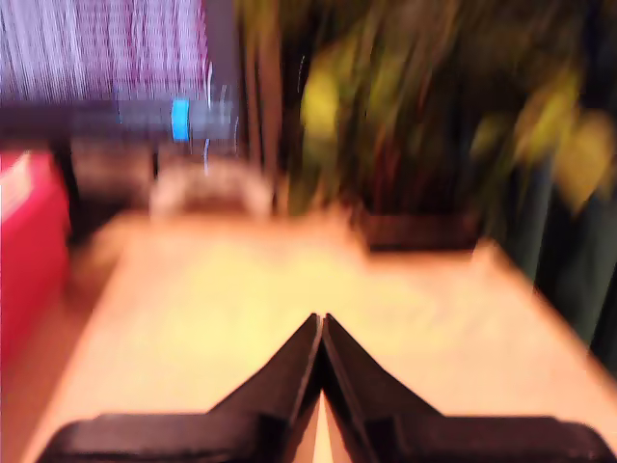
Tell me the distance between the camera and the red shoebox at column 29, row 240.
13.8 inches

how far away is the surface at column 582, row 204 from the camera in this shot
15.2 inches

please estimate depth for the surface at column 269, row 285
17.2 inches

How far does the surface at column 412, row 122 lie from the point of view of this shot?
16.4 inches

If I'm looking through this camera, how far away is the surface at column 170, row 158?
18.2 inches

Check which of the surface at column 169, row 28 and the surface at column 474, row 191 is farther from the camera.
the surface at column 474, row 191

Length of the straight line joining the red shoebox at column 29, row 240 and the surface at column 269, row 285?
8.1 inches

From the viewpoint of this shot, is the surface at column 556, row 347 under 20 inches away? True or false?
true

